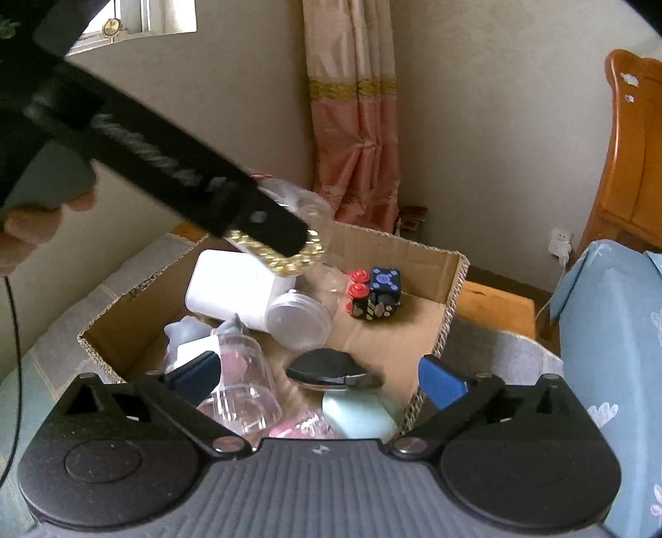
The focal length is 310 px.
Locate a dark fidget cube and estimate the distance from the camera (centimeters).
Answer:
[379,298], 27.9 centimeters

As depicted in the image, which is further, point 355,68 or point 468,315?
point 355,68

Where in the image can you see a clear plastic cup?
(244, 381)

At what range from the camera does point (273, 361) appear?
251 millimetres

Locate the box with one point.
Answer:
(450, 298)

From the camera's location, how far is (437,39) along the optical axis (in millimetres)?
703

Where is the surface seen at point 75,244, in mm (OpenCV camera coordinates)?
(-394, -64, 373)

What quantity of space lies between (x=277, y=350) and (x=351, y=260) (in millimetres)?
131

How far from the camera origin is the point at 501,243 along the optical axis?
102.0 centimetres

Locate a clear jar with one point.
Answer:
[300,323]

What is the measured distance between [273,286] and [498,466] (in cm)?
22.0

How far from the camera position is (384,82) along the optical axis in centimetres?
68.9

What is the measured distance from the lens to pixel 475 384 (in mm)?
89

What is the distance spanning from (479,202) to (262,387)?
1.057 meters

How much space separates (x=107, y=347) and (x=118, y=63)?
1.456ft

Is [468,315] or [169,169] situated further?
[468,315]

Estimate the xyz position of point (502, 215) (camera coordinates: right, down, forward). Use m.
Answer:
(0.651, -0.247, 0.958)

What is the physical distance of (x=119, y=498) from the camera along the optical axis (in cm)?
3.4

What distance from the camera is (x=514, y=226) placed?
3.126 ft

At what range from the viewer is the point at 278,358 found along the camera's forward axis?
25.2 cm

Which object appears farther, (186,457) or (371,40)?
(371,40)

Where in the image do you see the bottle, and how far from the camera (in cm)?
[296, 259], 14.3 cm

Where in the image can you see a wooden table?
[492, 306]
